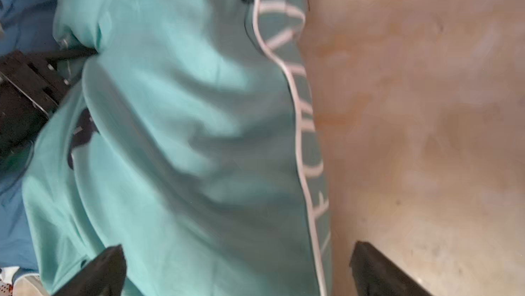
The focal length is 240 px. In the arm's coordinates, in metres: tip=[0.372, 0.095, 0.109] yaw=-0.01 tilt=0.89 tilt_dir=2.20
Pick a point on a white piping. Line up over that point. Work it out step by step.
White piping: pixel (301, 126)
Going straight down, the gripper lands at: (314, 231)
Error right in the picture: about 0.021 m, ignoring height (the point only appears left of the landing spot because of the viewpoint)
Error up in the picture: about 0.055 m
Picture right, in the arm's axes = (cos(yaw), sin(yaw)) = (cos(-0.01), sin(-0.01)) = (1.000, -0.010)
Picture up, in the arm's axes = (-sin(yaw), cos(yaw)) = (0.010, 1.000)
Move = error right * picture right + error up * picture up = 0.021 * (1.000, -0.010) + 0.055 * (0.010, 1.000) = (0.022, 0.055) m
Goal = tip + move = (0.372, 0.095) + (0.022, 0.055) = (0.394, 0.150) m
Distance to move = sqrt(0.022^2 + 0.055^2) = 0.059 m
Lined up before moving (within 0.02 m)? 0.059 >= 0.02, so no
